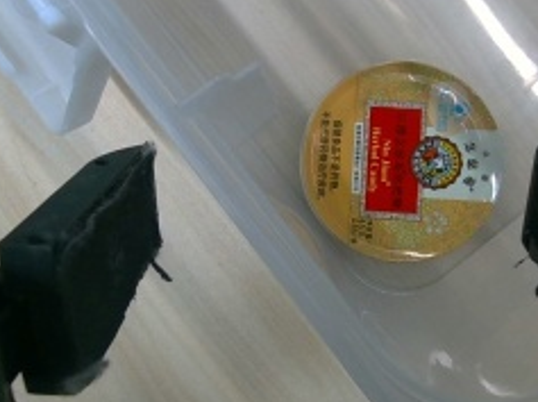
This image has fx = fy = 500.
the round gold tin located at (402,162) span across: 0.07m
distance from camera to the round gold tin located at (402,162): 0.17m
